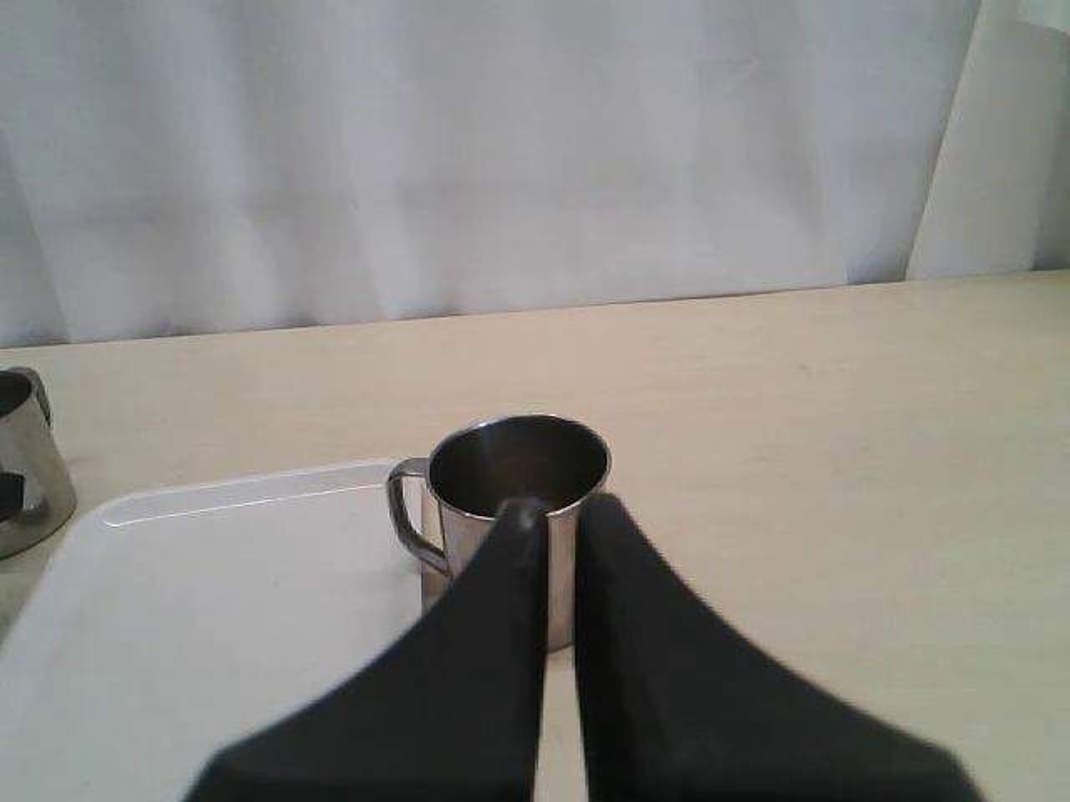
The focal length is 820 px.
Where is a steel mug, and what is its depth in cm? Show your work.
Location: (35, 480)
Endpoints: (38, 376), (38, 542)
Size in the image = 542 − 376 = 166 px
Physical size ≈ 9.9 cm
Depth = focal length × physical size / size in the image = 820 × 9.9 / 166 = 48.9 cm
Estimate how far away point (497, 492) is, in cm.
40.9
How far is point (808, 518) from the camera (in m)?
0.448
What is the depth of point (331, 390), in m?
0.616
